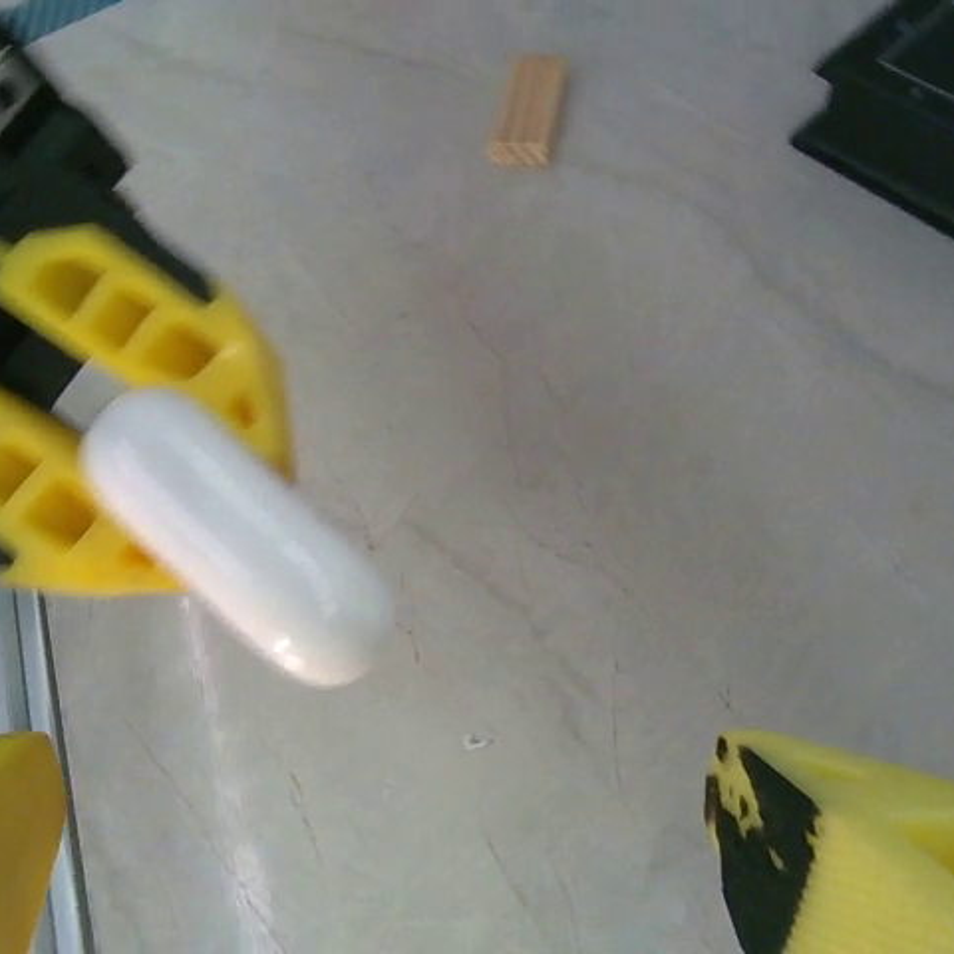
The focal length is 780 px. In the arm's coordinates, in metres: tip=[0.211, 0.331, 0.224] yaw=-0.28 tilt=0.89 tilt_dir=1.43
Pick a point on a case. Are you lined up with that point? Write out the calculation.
Case: at (243, 539)
Going straight down, the gripper lands at: (484, 807)
Offset right in the image ≈ -0.021 m
Offset up in the image ≈ 0.033 m
Image right, in the arm's axes = (cos(yaw), sin(yaw)) = (cos(-0.28), sin(-0.28)) = (0.961, -0.276)
Image up, in the arm's axes = (-sin(yaw), cos(yaw)) = (0.276, 0.961)
Move = offset right × image right + offset up × image up = -0.021 × (0.961, -0.276) + 0.033 × (0.276, 0.961) = (-0.011, 0.038) m
Goal = tip + move = (0.211, 0.331) + (-0.011, 0.038) = (0.200, 0.369) m
Distance to move = √((-0.011)² + 0.038²) = 0.040 m
Lined up (within 0.02 m)? 0.040 ≥ 0.02, so no
